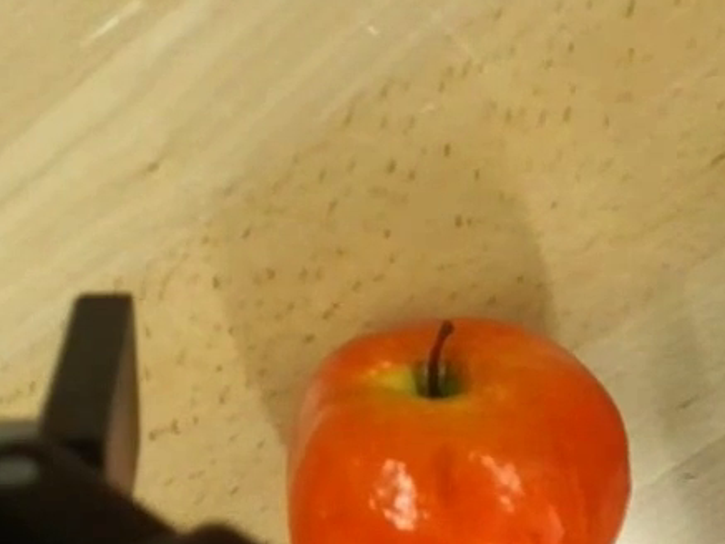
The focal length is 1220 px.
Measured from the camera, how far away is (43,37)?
0.982ft

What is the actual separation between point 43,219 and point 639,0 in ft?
0.518

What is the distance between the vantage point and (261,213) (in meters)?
0.309

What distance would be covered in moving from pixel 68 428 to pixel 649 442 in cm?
22.2

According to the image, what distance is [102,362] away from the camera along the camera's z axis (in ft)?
0.441

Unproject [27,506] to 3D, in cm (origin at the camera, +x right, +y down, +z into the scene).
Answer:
(-3.0, 2.1, 10.6)

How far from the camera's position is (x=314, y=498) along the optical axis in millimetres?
257

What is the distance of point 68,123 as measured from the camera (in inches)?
12.01

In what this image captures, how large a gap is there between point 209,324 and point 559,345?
9.1cm

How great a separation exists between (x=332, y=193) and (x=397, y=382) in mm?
59

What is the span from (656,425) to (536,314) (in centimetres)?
4.2

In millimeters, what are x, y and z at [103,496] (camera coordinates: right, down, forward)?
(-23, 20, 107)

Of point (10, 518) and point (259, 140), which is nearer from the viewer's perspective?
point (10, 518)

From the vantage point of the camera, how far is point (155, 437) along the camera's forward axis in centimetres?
32.0

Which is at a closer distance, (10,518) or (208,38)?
(10,518)

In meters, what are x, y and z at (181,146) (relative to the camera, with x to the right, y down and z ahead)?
(-0.046, -0.032, 0.306)

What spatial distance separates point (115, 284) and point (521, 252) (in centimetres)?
10.5

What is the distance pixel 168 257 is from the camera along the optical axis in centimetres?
31.3

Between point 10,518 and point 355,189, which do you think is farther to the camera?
point 355,189

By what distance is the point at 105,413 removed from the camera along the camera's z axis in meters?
0.124

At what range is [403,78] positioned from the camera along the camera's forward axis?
11.85 inches
